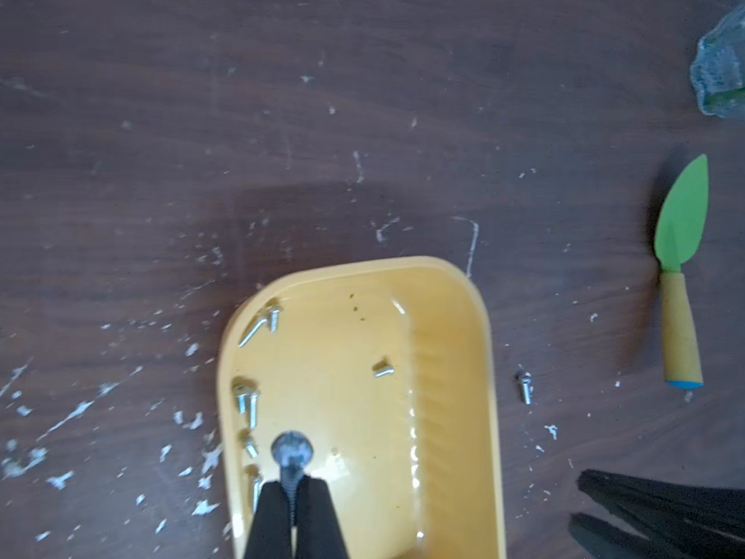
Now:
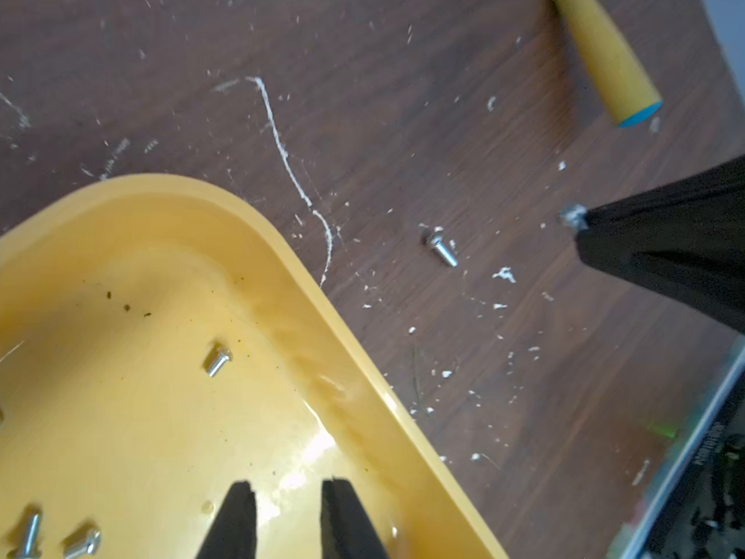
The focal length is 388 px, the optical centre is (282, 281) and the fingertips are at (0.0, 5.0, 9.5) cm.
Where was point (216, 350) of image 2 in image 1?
[385, 363]
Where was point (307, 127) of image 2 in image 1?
[487, 267]
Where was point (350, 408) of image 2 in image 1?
[444, 448]
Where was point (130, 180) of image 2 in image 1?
[438, 261]
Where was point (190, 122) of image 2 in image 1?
[432, 227]
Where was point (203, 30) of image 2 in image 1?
[463, 181]
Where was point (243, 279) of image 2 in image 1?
[425, 334]
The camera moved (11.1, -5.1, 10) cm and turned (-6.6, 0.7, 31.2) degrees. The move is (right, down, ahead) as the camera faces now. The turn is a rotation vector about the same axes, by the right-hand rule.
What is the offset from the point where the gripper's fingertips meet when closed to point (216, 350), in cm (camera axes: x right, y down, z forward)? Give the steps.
Match in image 1: (385, 363)
Lens distortion: small
With the camera's turn undone = (385, 363) rotated by (6.6, -0.7, -31.2) degrees = (395, 256)
Parallax in x = 395 − 216 = 179 px
Pixels from centre = 395 − 282 = 113 px
Depth = (focal length × move right − pixels from centre × move ahead) / parallax = (388 × 11.1 − 113 × 10) / 179 = (4306.8 − 1130) / 179 = 3176.8 / 179 = 17.7 cm
Right of the camera ≈ -3.0 cm
Down from the camera ≈ 3.0 cm
Offset = (right, down, depth) − fingertips = (-3.0, 3.0, 17.7) − (0.0, 5.0, 9.5) = (-3.0, -2.0, 8.2) cm
Is that point where the fingertips would close? no
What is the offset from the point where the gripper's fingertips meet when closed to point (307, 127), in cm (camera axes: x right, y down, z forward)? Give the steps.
Match in image 1: (487, 267)
Lens distortion: small
With the camera's turn undone = (487, 267) rotated by (6.6, -0.7, -31.2) degrees = (437, 119)
Parallax in x = 437 − 307 = 130 px
Pixels from centre = 437 − 282 = 155 px
Depth = (focal length × move right − pixels from centre × move ahead) / parallax = (388 × 11.1 − 155 × 10) / 130 = (4306.8 − 1550) / 130 = 2756.8 / 130 = 21.2 cm
Right of the camera ≈ 1.3 cm
Down from the camera ≈ -7.9 cm
Offset = (right, down, depth) − fingertips = (1.3, -7.9, 21.2) − (0.0, 5.0, 9.5) = (1.3, -12.9, 11.7) cm
Is that point where the fingertips would close? no
